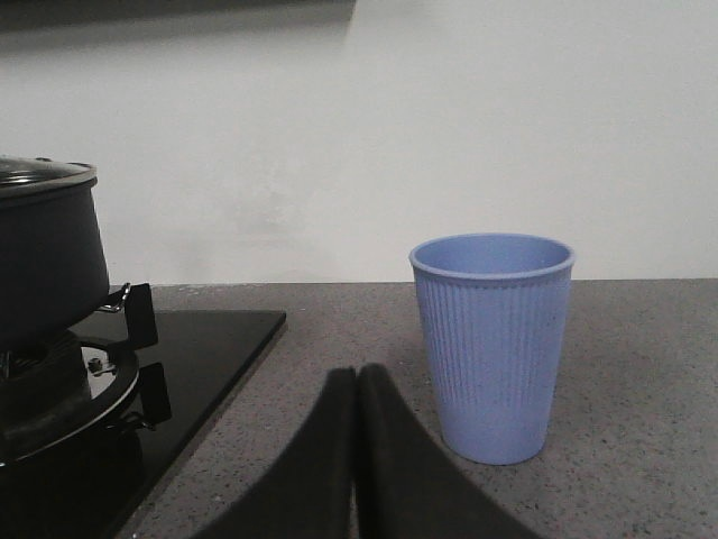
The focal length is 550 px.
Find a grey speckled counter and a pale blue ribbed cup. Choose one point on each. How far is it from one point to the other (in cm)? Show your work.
Grey speckled counter: pixel (627, 371), depth ≈ 37.3 cm
Pale blue ribbed cup: pixel (491, 341), depth ≈ 25.6 cm
Difference across the image ≈ 12.5 cm
Depth difference = 37.3 - 25.6 = 11.7 cm
Distance = √(difference across the image² + depth difference²) = √(12.5² + 11.7²) = 17.1 cm
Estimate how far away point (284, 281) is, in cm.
59.9
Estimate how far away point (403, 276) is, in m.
0.577
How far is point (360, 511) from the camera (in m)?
0.097
